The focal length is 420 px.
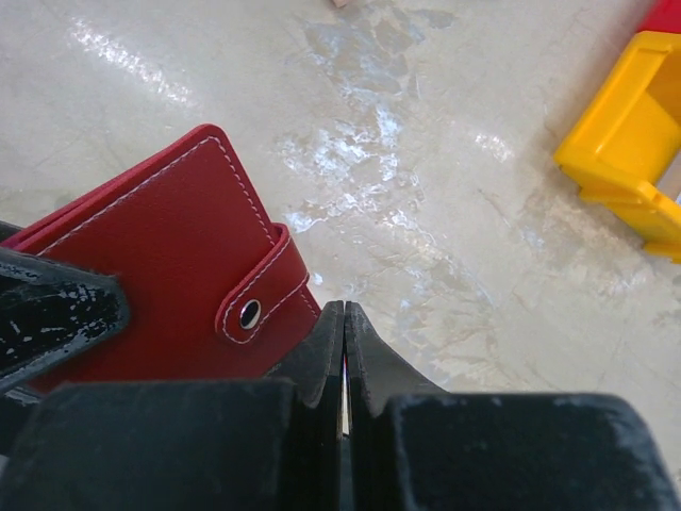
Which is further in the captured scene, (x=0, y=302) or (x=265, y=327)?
(x=265, y=327)

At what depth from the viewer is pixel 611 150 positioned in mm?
363

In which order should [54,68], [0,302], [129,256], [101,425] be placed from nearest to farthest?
[101,425] → [0,302] → [129,256] → [54,68]

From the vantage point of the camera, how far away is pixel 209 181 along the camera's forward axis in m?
0.110

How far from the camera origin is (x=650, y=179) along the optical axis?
0.375 m

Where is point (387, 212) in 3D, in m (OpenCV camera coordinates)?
(0.031, -0.040, 0.335)

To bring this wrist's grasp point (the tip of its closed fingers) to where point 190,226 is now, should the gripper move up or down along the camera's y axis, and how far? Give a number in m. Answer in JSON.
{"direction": "up", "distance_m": 0.027}

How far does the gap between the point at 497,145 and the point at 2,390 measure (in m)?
0.347

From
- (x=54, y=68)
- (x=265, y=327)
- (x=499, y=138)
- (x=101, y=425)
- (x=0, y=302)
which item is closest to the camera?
(x=101, y=425)

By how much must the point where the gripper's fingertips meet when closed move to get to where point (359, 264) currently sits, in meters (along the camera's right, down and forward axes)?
(0.010, -0.016, 0.188)

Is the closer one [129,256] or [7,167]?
[129,256]

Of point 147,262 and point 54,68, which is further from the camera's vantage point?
point 54,68

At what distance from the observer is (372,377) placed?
0.081 m

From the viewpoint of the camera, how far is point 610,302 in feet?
1.286

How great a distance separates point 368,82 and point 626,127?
0.762 ft

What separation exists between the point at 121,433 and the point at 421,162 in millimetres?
325

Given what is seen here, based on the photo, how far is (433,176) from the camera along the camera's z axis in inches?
13.31

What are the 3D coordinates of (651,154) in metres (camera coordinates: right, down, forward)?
(0.272, -0.096, 0.371)

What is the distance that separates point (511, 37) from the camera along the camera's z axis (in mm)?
333

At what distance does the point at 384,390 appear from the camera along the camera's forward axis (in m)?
0.074

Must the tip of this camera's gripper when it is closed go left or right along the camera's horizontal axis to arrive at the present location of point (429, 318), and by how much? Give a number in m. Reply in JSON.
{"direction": "right", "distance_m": 0.070}

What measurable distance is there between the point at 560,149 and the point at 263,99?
0.763 feet

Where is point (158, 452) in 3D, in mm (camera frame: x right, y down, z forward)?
(-14, 14, 31)

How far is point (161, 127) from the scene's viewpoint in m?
0.293

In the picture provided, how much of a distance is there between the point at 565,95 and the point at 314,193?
0.229 meters

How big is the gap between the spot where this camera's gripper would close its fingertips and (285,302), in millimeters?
22

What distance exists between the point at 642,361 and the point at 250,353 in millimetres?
429
